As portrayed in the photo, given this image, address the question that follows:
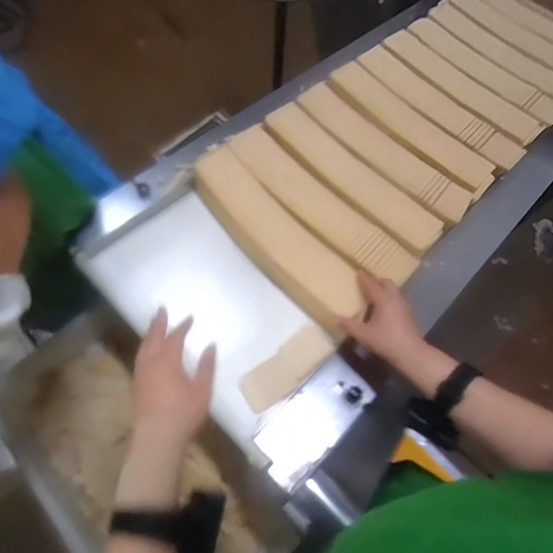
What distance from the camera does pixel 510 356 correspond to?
1668mm

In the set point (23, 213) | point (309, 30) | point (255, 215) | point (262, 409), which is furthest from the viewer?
point (309, 30)

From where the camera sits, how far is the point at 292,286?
0.600 m

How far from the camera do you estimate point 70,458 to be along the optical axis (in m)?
0.846

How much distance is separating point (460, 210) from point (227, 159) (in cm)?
40.4

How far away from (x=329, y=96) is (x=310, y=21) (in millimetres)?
1070

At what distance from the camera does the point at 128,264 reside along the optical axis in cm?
65.0

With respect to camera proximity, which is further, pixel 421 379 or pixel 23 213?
pixel 421 379

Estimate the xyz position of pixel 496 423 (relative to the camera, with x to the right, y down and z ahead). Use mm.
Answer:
(236, 157, 428)

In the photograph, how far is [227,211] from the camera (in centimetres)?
63.1

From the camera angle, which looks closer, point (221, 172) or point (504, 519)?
point (504, 519)

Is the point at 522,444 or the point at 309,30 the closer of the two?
the point at 522,444

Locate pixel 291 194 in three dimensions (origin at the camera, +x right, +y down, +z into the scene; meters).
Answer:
(0.024, -0.134, 0.648)

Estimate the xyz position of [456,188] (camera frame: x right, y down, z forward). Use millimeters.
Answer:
(312, -153, 692)

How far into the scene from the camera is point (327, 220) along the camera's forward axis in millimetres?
632

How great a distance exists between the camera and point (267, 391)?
56.2 cm

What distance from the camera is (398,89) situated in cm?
80.2

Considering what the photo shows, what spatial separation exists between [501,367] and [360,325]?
4.806ft

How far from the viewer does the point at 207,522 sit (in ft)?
1.255

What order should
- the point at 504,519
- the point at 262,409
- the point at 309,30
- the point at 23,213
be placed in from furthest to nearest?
1. the point at 309,30
2. the point at 262,409
3. the point at 23,213
4. the point at 504,519

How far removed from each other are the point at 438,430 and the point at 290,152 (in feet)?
1.625

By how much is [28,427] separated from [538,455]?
933 millimetres

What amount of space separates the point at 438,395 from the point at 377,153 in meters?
0.437
